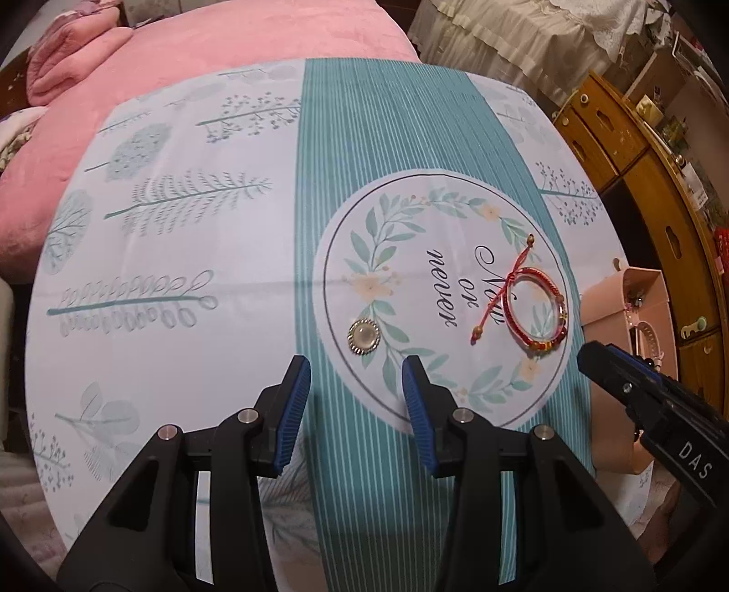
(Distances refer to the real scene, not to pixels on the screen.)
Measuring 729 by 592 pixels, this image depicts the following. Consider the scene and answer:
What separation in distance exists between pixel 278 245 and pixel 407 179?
0.365 feet

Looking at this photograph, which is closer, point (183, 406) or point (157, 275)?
point (183, 406)

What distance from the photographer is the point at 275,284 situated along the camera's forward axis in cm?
16.5

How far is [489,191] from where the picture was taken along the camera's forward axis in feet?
0.703

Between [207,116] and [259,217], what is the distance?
15.9 centimetres

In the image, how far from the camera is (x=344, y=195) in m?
0.193

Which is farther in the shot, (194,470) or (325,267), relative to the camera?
(325,267)

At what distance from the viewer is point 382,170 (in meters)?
0.207

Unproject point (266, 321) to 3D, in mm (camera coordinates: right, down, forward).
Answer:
(-53, 20, 157)

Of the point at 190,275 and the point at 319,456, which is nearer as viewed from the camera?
the point at 319,456

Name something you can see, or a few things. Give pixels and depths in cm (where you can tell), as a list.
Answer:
- pink box [606, 301]
- small round brooch [363, 336]: 16.0 cm
- pink bed [219, 50]
- table [182, 237]: 16.9 cm

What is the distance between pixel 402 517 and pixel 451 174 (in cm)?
25.4

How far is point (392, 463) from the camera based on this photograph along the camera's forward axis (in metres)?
0.135

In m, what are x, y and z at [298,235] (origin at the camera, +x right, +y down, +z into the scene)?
(-0.039, -0.034, 0.179)

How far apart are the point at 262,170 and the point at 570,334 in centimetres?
27.7

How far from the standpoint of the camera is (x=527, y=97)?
316mm

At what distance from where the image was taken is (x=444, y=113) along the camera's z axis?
25.1 cm

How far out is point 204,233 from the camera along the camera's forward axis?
172mm
